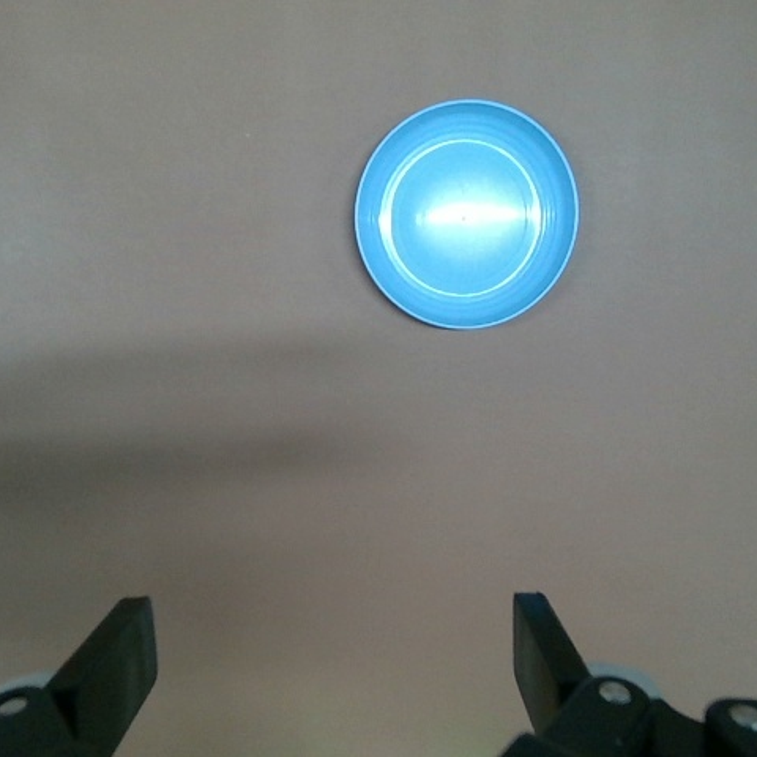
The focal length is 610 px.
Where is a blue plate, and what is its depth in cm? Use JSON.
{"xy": [469, 197], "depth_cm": 54.9}
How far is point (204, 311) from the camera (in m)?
0.577
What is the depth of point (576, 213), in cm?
52.7
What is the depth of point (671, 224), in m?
0.553
